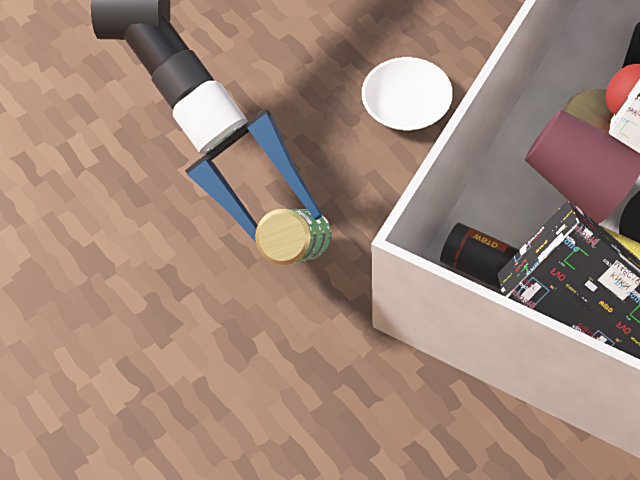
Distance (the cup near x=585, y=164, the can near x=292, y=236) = 29.8cm
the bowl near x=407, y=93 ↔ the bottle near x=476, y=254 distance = 25.2cm
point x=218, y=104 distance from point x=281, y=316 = 23.1cm
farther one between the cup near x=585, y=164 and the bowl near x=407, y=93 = the bowl
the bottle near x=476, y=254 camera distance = 119.6cm
